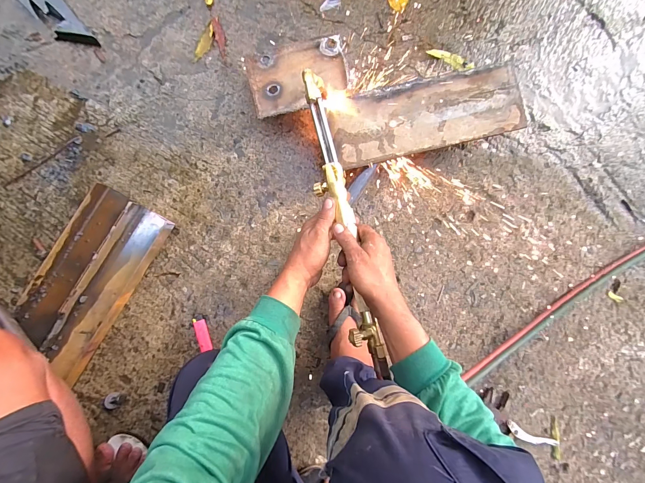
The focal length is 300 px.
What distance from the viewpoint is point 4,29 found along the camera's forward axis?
2.173 feet

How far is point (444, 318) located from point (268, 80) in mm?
608

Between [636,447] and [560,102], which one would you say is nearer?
[560,102]

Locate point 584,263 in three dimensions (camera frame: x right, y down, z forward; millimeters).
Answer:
(600, 51, 697)

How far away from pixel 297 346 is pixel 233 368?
11.18 inches

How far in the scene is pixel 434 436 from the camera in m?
0.210

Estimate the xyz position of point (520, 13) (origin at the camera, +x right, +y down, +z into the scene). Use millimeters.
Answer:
(465, -535, 713)

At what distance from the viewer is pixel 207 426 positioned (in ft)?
0.998

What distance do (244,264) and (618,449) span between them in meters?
1.043

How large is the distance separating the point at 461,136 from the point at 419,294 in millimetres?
323

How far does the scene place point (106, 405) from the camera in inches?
23.01

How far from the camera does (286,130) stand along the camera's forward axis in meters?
0.646

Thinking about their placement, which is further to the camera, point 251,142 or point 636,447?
point 636,447

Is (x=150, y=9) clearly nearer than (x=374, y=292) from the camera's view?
No

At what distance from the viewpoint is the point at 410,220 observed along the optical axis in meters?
0.636

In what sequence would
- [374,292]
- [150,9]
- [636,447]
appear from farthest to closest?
[636,447], [150,9], [374,292]

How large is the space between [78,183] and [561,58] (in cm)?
111.5

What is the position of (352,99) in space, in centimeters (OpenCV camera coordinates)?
(5.8, -27.7, 59.1)

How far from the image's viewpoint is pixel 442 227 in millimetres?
636

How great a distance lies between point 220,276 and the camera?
61.4 centimetres

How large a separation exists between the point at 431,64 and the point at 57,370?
997 millimetres

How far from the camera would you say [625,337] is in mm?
747

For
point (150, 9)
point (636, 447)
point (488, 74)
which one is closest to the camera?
point (488, 74)
